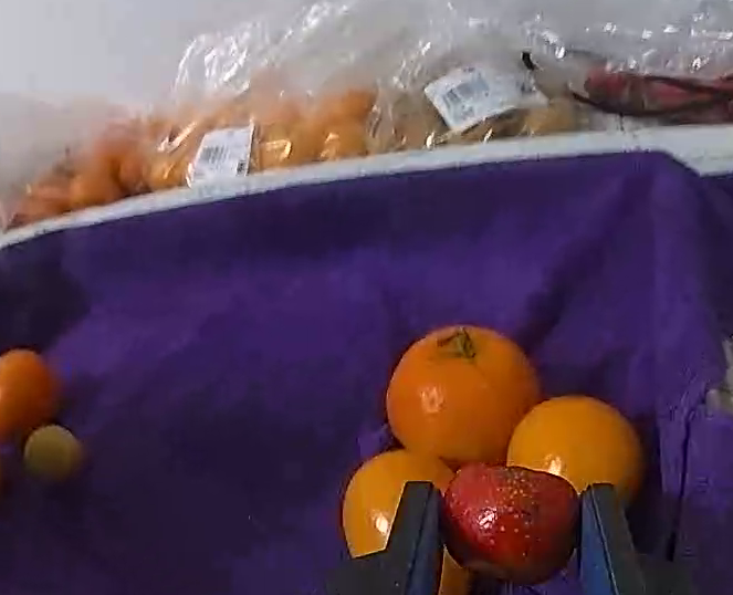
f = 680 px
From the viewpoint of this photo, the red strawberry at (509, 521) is 0.10 m away.
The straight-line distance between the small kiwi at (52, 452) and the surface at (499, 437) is 0.17 m.
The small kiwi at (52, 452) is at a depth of 0.24 m.
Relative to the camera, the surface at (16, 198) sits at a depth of 0.40 m.
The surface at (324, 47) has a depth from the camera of 0.40 m.
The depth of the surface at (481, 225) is 0.27 m.
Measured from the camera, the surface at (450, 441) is 0.17 m away.
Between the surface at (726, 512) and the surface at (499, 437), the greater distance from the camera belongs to the surface at (499, 437).
